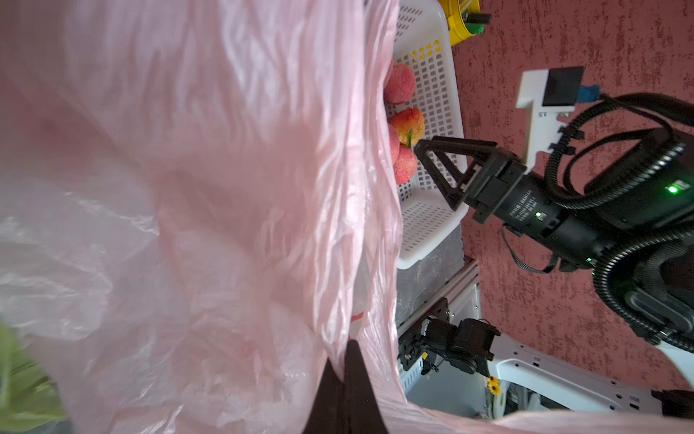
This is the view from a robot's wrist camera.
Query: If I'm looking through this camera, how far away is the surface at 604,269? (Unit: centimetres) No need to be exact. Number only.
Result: 22
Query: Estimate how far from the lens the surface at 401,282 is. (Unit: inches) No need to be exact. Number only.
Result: 20
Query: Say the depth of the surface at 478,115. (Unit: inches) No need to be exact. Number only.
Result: 26
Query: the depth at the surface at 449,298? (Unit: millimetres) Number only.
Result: 651
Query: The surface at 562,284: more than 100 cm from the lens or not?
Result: No
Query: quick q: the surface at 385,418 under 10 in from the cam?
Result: Yes
